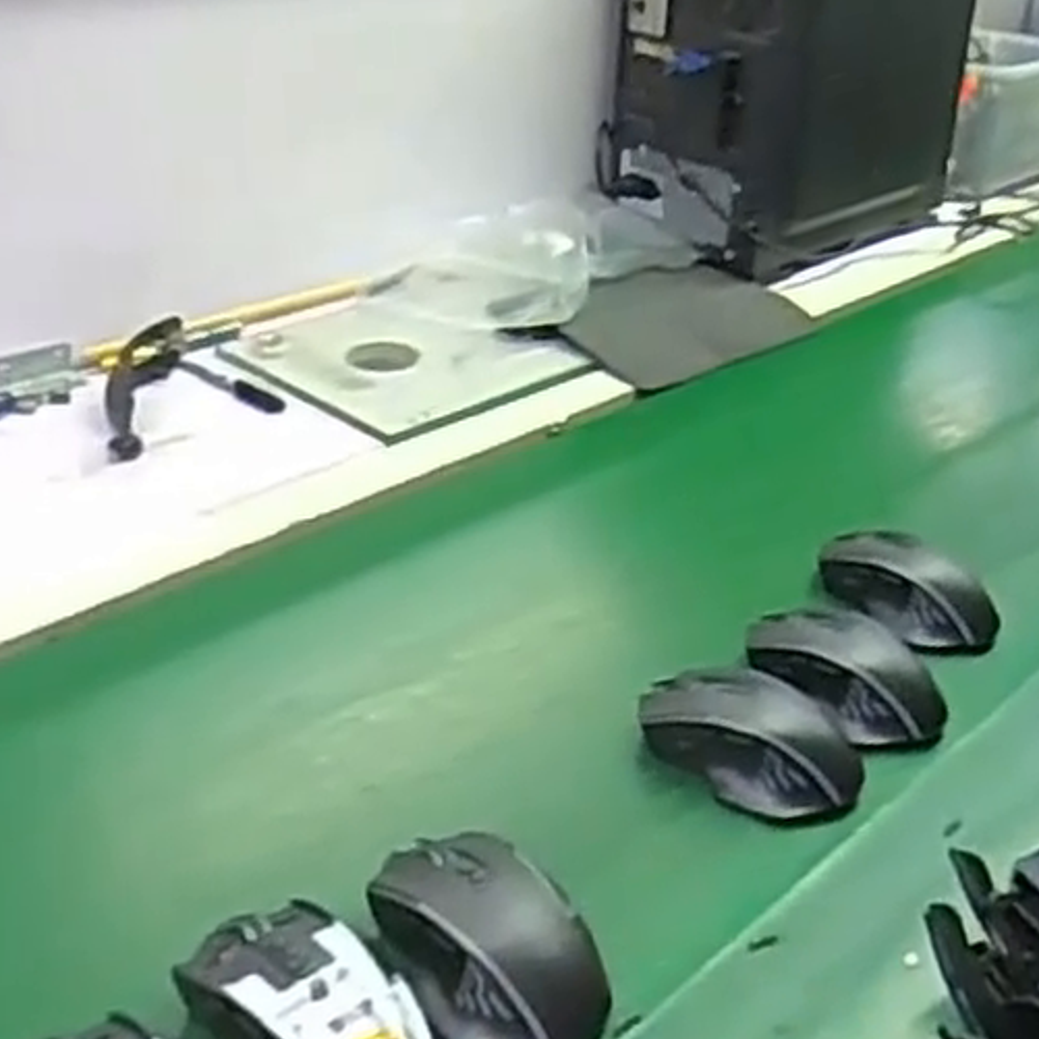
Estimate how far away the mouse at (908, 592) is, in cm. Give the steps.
Edge pixels: (828, 541), (995, 642)
True span ≈ 11.9 cm
Span in pixels = √((995 - 828)² + (642 - 541)²) = 195 px
Focal length ≈ 1450 px
Depth = focal length · true span / span in pixels = 1450 · 11.9 / 195 = 88.5 cm
